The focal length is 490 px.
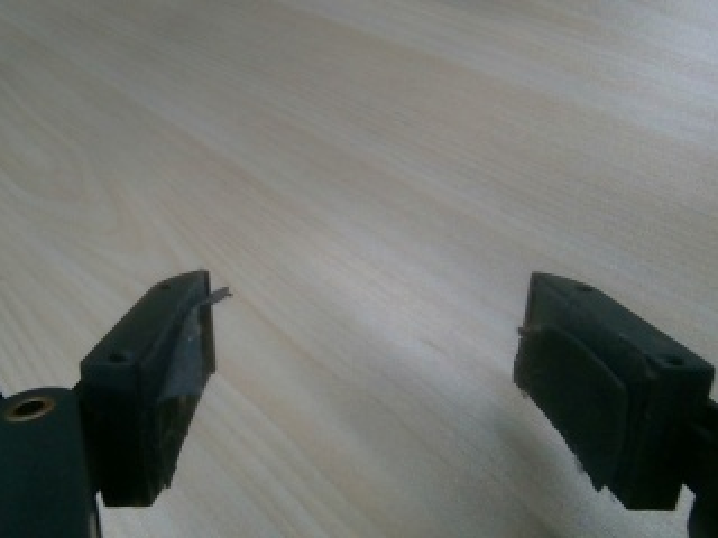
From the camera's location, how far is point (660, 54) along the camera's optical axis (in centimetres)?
17.2

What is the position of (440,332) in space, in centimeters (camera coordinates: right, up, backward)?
(2.3, -1.8, -13.8)

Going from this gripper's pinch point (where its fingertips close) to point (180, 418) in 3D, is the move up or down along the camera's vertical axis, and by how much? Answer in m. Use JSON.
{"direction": "down", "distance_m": 0.018}

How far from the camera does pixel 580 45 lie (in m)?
0.181

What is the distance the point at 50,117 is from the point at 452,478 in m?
0.228

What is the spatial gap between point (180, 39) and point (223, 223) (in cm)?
11.8

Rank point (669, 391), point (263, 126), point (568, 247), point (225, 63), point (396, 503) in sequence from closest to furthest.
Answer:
1. point (669, 391)
2. point (396, 503)
3. point (568, 247)
4. point (263, 126)
5. point (225, 63)

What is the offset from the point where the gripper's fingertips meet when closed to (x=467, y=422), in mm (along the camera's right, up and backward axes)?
(27, -33, -13)

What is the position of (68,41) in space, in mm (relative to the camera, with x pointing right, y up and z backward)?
(-154, 121, -246)

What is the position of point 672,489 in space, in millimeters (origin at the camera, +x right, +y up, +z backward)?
(44, -31, -72)

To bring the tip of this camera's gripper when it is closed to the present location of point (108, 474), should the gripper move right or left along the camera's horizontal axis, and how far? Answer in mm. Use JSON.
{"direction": "left", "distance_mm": 36}

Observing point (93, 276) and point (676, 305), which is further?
point (93, 276)

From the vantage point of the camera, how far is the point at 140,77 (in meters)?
0.219

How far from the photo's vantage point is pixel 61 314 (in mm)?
162

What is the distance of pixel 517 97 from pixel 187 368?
0.147 meters

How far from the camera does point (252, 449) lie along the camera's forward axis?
0.131m

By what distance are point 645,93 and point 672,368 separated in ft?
0.433

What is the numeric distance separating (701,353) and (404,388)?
73 mm

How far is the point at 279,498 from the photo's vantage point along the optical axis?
0.124m

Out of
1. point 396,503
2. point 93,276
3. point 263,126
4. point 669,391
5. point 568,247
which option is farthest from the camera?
point 263,126

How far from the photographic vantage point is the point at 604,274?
5.46 inches

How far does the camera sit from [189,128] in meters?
0.196

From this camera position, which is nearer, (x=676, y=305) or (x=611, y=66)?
(x=676, y=305)

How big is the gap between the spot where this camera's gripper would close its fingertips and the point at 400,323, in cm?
3.2

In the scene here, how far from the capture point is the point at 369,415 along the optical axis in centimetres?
13.0

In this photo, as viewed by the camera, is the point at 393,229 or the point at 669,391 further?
the point at 393,229

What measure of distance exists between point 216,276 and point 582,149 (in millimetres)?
124
